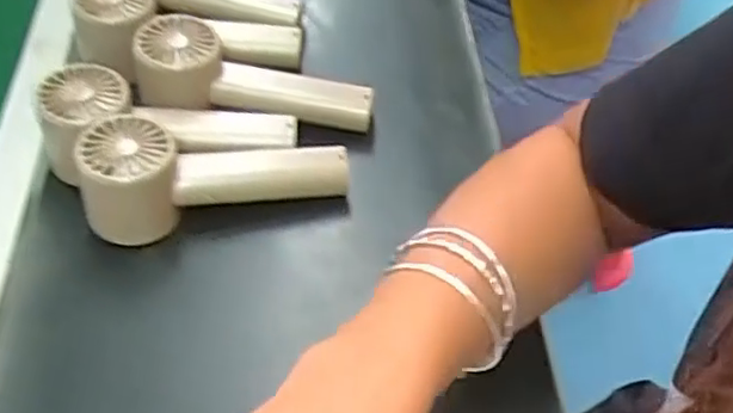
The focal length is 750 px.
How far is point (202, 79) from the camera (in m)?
0.491
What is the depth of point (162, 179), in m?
0.441
